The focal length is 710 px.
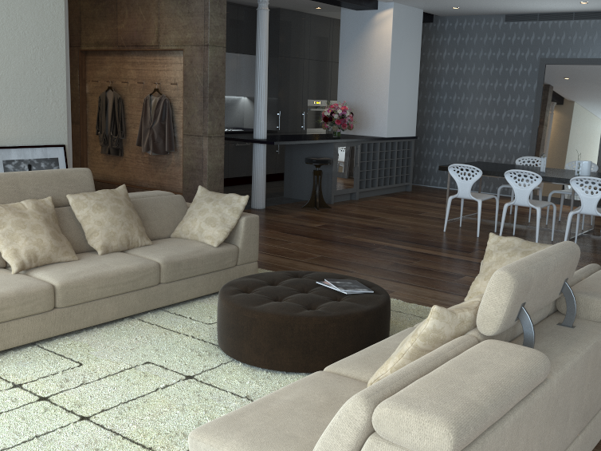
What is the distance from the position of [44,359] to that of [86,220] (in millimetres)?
1203

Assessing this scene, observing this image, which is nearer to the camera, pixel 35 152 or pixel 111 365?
pixel 111 365

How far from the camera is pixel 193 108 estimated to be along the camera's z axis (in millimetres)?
8161

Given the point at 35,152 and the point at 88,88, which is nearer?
the point at 35,152

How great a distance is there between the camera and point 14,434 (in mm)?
3150

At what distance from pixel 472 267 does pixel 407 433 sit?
4.87 metres

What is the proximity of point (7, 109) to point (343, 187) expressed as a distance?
17.4 ft

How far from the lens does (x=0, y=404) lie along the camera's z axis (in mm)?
3456

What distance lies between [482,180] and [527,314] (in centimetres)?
983

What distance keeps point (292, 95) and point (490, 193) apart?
12.8 ft

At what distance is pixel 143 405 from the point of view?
11.4 ft

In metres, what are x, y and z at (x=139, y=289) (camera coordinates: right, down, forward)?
(-1.07, 0.42, 4.76)

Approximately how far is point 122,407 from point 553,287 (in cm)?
207

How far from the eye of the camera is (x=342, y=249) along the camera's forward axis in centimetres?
721

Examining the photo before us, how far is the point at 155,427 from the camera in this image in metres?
3.25

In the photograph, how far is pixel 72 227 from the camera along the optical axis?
4.96m

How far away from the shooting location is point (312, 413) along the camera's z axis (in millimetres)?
2579

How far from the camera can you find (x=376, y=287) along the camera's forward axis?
4.45m

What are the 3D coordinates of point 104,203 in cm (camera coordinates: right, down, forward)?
(-138, -15, 504)

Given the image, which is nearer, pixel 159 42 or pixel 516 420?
pixel 516 420

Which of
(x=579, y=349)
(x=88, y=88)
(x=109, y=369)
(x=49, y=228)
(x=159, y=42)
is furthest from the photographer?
(x=88, y=88)

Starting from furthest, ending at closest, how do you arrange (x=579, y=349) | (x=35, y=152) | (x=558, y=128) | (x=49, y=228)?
1. (x=558, y=128)
2. (x=35, y=152)
3. (x=49, y=228)
4. (x=579, y=349)

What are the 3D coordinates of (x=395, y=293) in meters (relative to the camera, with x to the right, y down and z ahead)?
(0.76, 0.54, 5.64)
